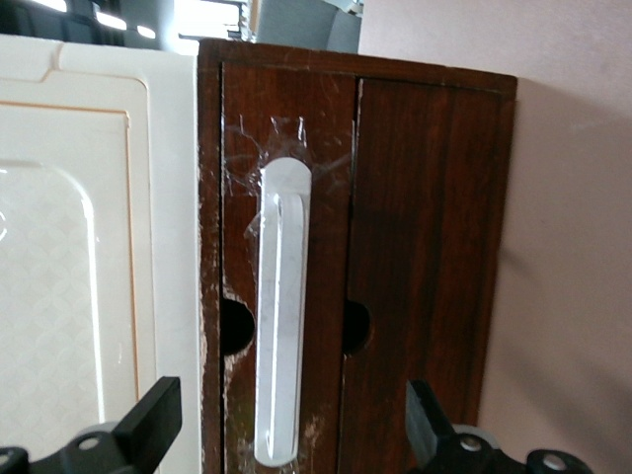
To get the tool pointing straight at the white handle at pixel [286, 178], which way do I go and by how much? Left 7 millimeters, up 79 millimeters
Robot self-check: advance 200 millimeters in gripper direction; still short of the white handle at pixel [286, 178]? No
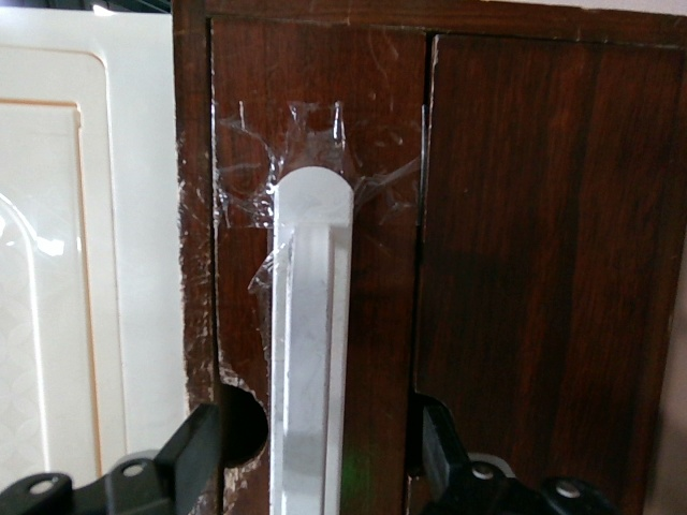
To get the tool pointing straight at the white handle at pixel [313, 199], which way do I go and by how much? Left 0 millimeters, up 77 millimeters
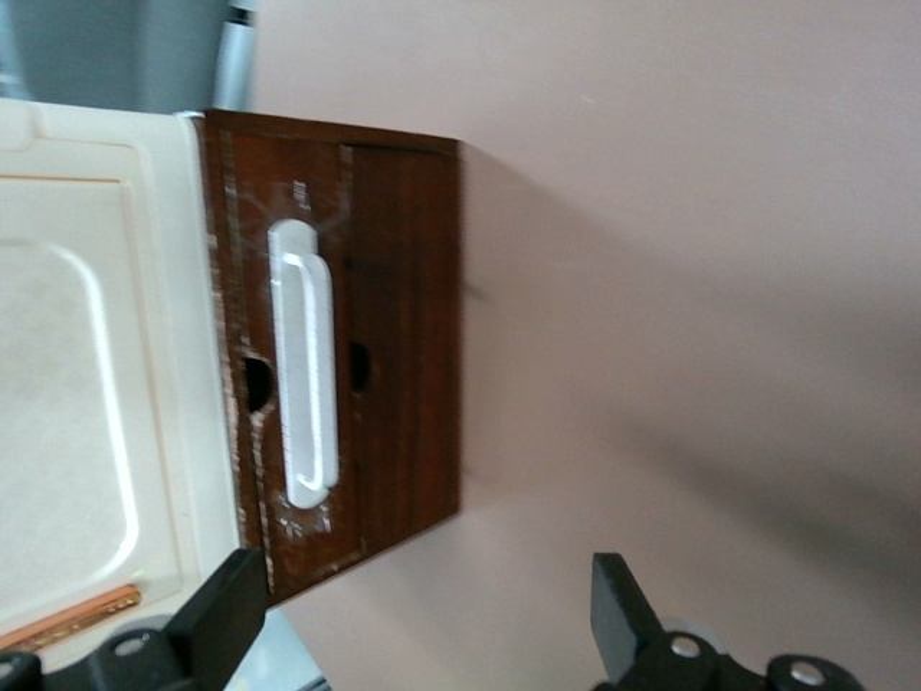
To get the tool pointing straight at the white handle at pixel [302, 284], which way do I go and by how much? Left 94 millimeters, up 63 millimeters
